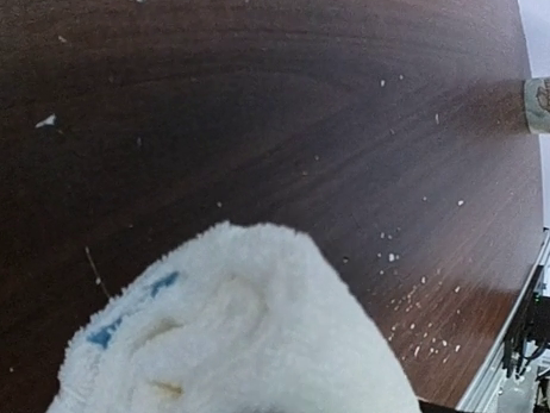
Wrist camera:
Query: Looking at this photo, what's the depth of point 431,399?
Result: Roughly 259 millimeters.
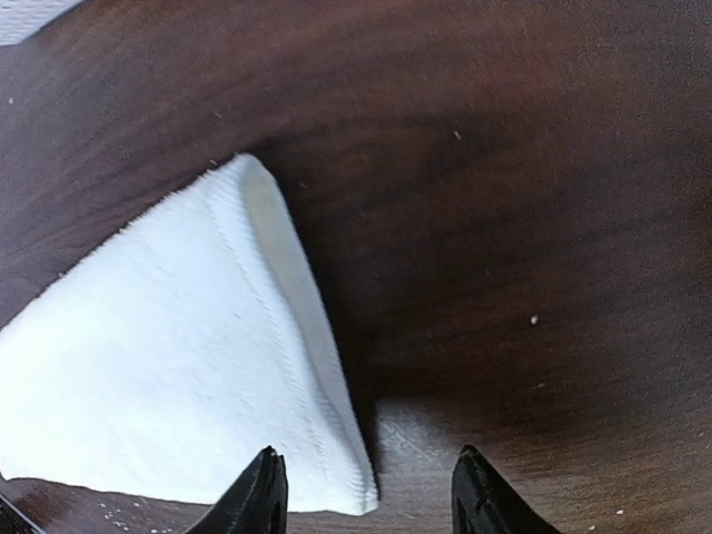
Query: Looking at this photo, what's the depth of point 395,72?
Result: Roughly 100 millimeters.
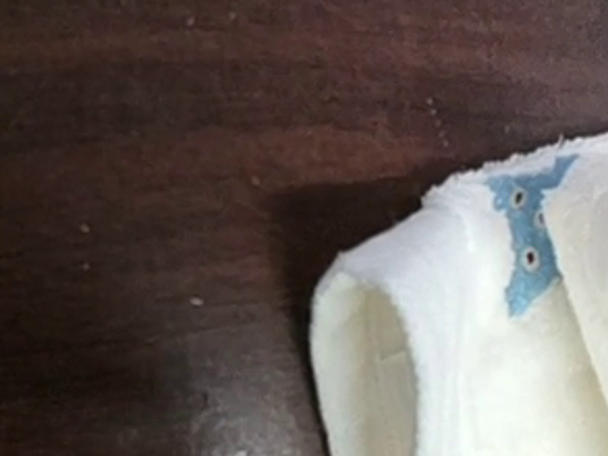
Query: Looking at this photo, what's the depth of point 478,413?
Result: Roughly 143 millimeters.
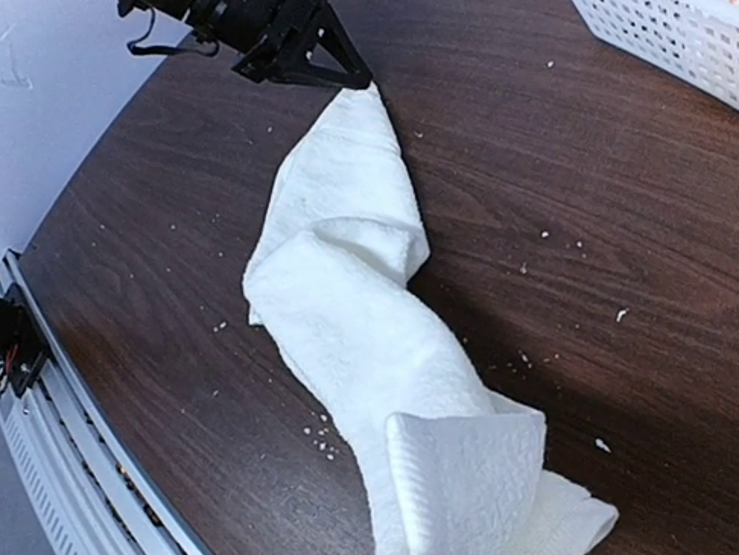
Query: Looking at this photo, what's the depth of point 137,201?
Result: Roughly 518 millimeters.
